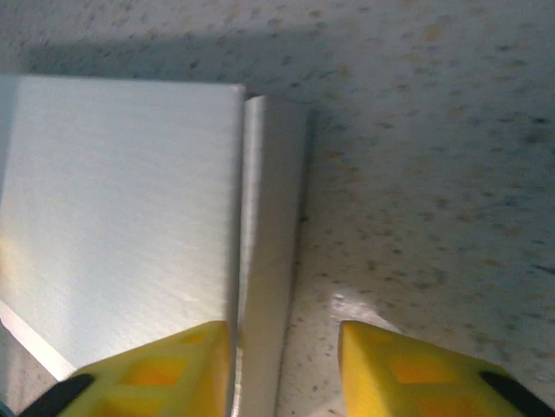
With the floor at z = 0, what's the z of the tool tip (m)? 0.024 m.
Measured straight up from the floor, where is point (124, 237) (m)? 0.028 m.
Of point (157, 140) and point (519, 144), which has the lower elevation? Point (519, 144).
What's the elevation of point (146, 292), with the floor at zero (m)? 0.029 m.
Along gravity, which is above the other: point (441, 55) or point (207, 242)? Point (207, 242).
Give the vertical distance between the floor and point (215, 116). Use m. 0.028 m.
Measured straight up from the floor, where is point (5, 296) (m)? 0.031 m.
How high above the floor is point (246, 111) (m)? 0.027 m.
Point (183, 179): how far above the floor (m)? 0.028 m.
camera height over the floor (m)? 0.095 m.
